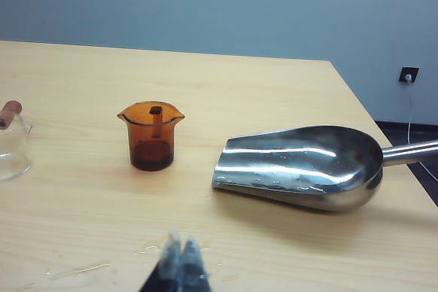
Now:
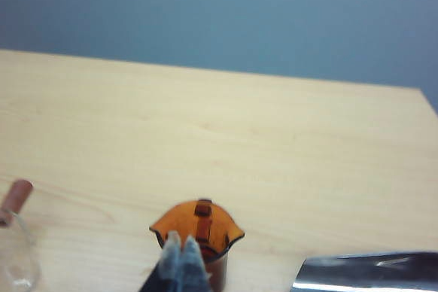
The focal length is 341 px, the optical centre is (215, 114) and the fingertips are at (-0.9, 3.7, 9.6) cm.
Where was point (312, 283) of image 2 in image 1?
[234, 149]
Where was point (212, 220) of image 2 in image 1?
[163, 114]
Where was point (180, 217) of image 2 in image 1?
[140, 114]
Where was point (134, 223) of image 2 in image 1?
[103, 135]
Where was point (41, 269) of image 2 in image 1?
[32, 159]
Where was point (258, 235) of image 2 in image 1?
[198, 138]
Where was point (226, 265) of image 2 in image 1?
[173, 138]
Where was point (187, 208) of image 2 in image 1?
[145, 107]
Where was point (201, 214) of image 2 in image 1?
[155, 112]
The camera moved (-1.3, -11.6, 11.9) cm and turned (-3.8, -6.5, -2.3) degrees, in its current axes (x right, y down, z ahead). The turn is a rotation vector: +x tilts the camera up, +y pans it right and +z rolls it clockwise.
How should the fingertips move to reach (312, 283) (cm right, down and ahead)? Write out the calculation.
In image 1: (234, 149)
Lens distortion: small
Corrected for the turn = (234, 149) rotated by (3.8, 6.5, 2.3) degrees = (272, 128)
Disparity in y = 128 − 283 = -155 px
Pixels from centre = 128 − 114 = 14 px
Depth = (focal length × move down − pixels from centre × move ahead) ÷ disparity = (341 × (-11.6) − 14 × 11.9) ÷ (-155) = (-3955.6 − 166.6) ÷ (-155) = -4122.2 ÷ (-155) = 26.6 cm
Right of the camera = (x − centre x) × depth ÷ focal length = (312 − 215) × 26.6 ÷ 341 = 7.6 cm
Down from the camera = (y − centre y) × depth ÷ focal length = (283 − 114) × 26.6 ÷ 341 = 13.2 cm
From the fingertips = (right, down, depth) − fingertips = (7.6, 13.2, 26.6) − (-0.9, 3.7, 9.6) = (8.5, 9.5, 17.0) cm
Would the fingertips close on that exact spot? no
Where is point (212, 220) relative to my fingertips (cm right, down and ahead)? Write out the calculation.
In image 1: (163, 114)
Lens distortion: small
Corrected for the turn = (163, 114) rotated by (3.8, 6.5, 2.3) degrees = (202, 90)
Disparity in y = 90 − 220 = -130 px
Pixels from centre = 90 − 114 = -24 px
Depth = (focal length × move down − pixels from centre × move ahead) ÷ disparity = (341 × (-11.6) − (-24) × 11.9) ÷ (-130) = (-3955.6 − (-285.6)) ÷ (-130) = -3670 ÷ (-130) = 28.2 cm
Right of the camera = (x − centre x) × depth ÷ focal length = (212 − 215) × 28.2 ÷ 341 = -0.2 cm
Down from the camera = (y − centre y) × depth ÷ focal length = (220 − 114) × 28.2 ÷ 341 = 8.8 cm
From the fingertips = (right, down, depth) − fingertips = (-0.2, 8.8, 28.2) − (-0.9, 3.7, 9.6) = (0.7, 5.1, 18.6) cm
Would the fingertips close on that exact spot? no
